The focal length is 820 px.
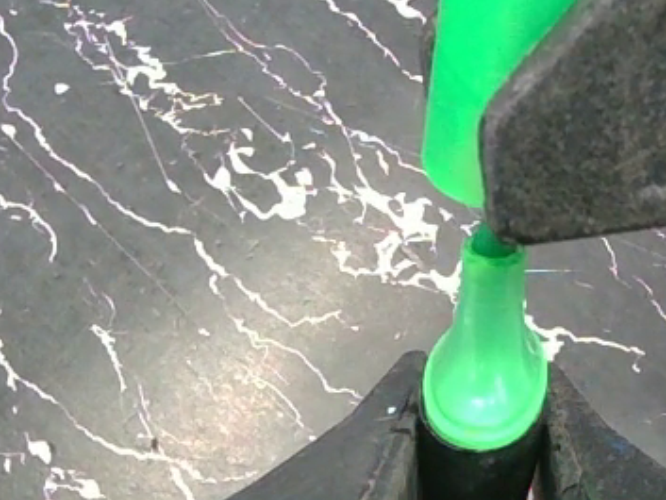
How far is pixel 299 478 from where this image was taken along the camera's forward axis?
0.092 m

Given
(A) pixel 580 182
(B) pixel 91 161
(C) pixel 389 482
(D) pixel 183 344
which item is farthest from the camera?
(B) pixel 91 161

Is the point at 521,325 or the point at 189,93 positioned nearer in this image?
the point at 521,325

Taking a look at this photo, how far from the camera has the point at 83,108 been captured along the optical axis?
1.185 ft

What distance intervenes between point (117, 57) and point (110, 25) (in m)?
0.016

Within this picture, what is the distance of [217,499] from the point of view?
312 millimetres

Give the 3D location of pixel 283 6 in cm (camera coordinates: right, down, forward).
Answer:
(-2.0, -11.2, 39.2)

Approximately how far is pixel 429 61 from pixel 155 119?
0.126 metres

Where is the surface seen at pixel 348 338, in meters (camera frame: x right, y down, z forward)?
(0.008, 0.036, 0.339)

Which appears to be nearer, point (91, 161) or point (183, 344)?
point (183, 344)

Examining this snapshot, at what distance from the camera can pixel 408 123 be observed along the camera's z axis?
378mm

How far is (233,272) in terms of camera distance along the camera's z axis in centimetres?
34.4

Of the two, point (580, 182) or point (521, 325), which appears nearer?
point (580, 182)

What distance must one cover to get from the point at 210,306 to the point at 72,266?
0.053 meters

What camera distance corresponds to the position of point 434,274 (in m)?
0.354

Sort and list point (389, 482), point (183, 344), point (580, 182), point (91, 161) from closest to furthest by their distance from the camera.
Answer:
point (580, 182) → point (389, 482) → point (183, 344) → point (91, 161)

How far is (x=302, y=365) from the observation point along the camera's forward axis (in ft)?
1.092

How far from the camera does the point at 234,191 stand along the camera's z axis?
1.168ft

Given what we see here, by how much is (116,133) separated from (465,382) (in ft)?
0.927

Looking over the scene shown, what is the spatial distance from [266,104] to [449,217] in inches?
3.71

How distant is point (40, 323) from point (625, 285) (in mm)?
244

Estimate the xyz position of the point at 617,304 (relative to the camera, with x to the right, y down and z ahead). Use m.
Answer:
(0.131, 0.025, 0.359)

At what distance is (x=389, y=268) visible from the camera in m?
0.352
